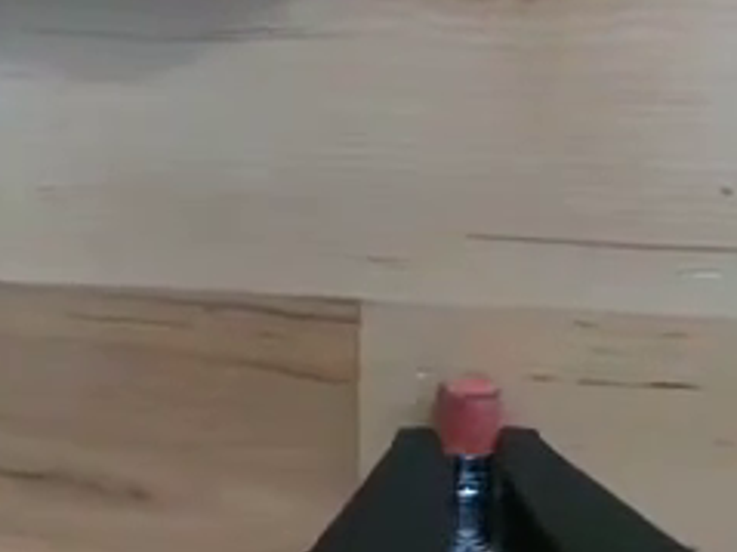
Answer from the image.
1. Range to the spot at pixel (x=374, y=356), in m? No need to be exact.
0.11 m
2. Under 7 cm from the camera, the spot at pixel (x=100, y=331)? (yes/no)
No
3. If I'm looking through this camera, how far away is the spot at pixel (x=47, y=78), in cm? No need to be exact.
11 cm
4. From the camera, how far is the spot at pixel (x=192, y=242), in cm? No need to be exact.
11 cm
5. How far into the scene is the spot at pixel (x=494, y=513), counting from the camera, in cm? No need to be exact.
9 cm
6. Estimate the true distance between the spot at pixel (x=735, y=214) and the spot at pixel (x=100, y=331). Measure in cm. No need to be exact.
7 cm
